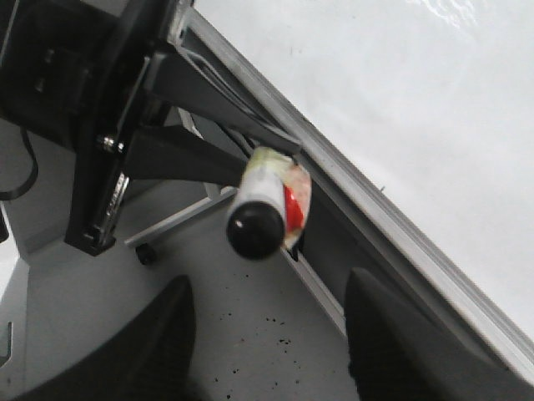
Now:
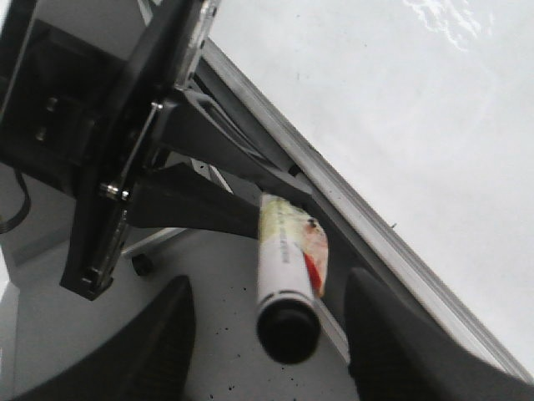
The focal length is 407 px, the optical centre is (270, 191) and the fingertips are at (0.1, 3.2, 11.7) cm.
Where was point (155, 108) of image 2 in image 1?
[148, 62]
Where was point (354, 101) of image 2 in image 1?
[344, 71]
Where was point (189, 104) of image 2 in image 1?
[180, 56]
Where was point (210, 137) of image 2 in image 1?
[202, 90]
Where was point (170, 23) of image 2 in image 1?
out of view
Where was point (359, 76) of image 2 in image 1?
[348, 47]
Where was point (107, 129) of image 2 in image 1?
[101, 79]
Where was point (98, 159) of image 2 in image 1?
[95, 111]
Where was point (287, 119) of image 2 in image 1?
[282, 93]
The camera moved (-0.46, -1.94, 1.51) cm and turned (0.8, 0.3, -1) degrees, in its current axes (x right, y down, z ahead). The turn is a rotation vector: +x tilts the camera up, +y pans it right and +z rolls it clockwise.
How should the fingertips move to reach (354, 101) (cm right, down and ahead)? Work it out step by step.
Match in image 1: (344, 71)
Lens distortion: small
Corrected for the turn = (344, 71) rotated by (-0.8, -0.3, 1) degrees = (344, 79)
Disparity in y = 79 - 101 = -22 px
Pixels from centre = 79 - 191 = -112 px
Depth = (focal length * move down - pixels from centre * move ahead) / disparity = (407 * (-1.94) - (-112) * 1.51) / (-22) = (-789.58 - (-169.12)) / (-22) = -620.46 / (-22) = 28.2 cm
Right of the camera = (x - centre x) * depth / focal length = (354 - 270) * 28.2 / 407 = 5.8 cm
Down from the camera = (y - centre y) * depth / focal length = (101 - 191) * 28.2 / 407 = -6.2 cm
From the fingertips = (right, down, depth) - fingertips = (5.8, -6.2, 28.2) - (0.1, 3.2, 11.7) = (5.7, -9.4, 16.5) cm
Between the fingers? no
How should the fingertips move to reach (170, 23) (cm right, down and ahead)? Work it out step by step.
Match in image 1: out of view, so can't triangulate
Depth by eye: about 17.0 cm
Right of the camera = (x - centre x) * depth / focal length = (170 - 270) * 17.0 / 407 = -4.2 cm
Down from the camera = (y - centre y) * depth / focal length = (23 - 191) * 17.0 / 407 = -7.0 cm
From the fingertips = (right, down, depth) - fingertips = (-4.2, -7.0, 17.0) - (0.1, 3.2, 11.7) = (-4.3, -10.2, 5.3) cm
Between the fingers? no
